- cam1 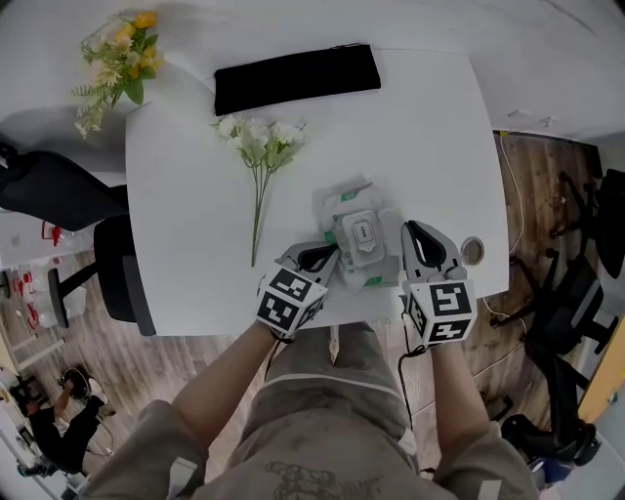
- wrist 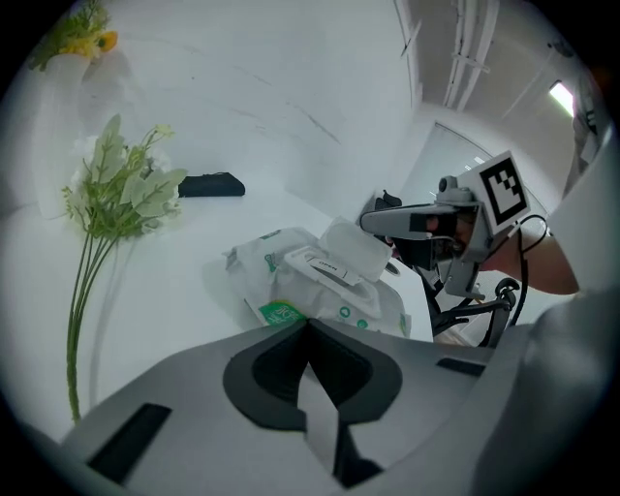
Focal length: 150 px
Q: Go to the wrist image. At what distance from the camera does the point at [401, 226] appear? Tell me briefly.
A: Approximately 5 inches.
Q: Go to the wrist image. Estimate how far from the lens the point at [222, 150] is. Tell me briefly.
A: Maybe 12 inches.
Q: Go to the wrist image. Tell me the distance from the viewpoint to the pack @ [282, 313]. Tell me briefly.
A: About 5 inches.
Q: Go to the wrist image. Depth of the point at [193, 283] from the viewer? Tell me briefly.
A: Depth: 5 inches.
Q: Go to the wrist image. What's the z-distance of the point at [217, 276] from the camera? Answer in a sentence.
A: Its depth is about 5 inches.
